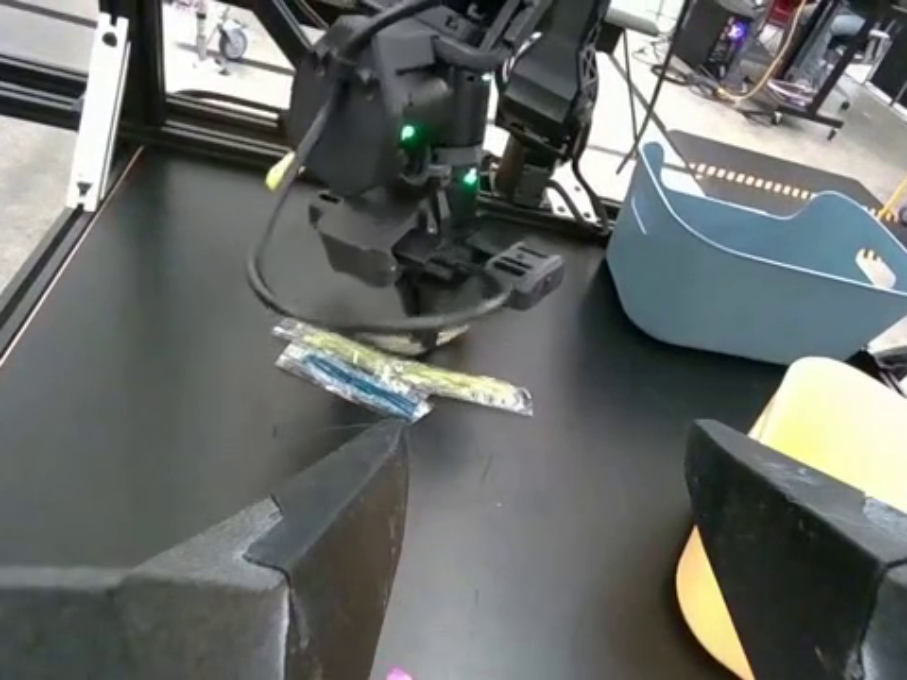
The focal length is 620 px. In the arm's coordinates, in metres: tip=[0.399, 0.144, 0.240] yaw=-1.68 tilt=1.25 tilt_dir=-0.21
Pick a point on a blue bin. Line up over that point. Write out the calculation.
Blue bin: at (741, 282)
Spot straight below the gripper: below the picture
Error right in the picture ≈ 0.242 m
Error up in the picture ≈ 0.346 m
Picture right, in the arm's axes = (cos(yaw), sin(yaw)) = (cos(-1.68), sin(-1.68)) = (-0.109, -0.994)
Picture up, in the arm's axes = (-sin(yaw), cos(yaw)) = (0.994, -0.109)
Move = error right × picture right + error up × picture up = 0.242 × (-0.109, -0.994) + 0.346 × (0.994, -0.109) = (0.318, -0.278) m
New position = tip + move = (0.399, 0.144) + (0.318, -0.278) = (0.717, -0.134) m
Length of the move = √(0.318² + (-0.278)²) = 0.422 m
Already lined up (within 0.02 m)? 0.422 ≥ 0.02, so no
